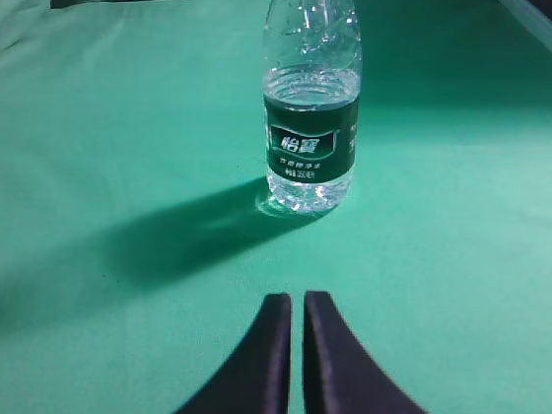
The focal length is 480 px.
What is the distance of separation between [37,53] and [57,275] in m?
0.37

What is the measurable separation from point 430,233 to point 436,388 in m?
0.11

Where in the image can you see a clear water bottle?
(310, 108)

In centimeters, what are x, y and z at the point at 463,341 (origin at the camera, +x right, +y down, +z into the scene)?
(9.7, 7.0, 25.0)

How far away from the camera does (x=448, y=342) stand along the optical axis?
0.25 meters

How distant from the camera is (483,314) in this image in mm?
262

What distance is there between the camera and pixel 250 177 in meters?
0.37

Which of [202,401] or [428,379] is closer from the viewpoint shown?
[202,401]

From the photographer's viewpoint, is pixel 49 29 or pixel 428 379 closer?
pixel 428 379

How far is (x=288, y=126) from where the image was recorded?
0.942ft

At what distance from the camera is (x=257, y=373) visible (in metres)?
0.08

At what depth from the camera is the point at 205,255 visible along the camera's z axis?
1.008ft

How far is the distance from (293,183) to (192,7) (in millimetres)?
451

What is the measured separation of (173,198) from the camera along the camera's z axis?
0.35m

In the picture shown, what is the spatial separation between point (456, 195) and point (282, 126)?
14.0 centimetres

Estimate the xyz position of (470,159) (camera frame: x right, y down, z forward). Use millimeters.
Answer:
(152, -37, 375)

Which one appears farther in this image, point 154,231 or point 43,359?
point 154,231

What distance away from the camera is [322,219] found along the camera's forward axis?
32.9cm
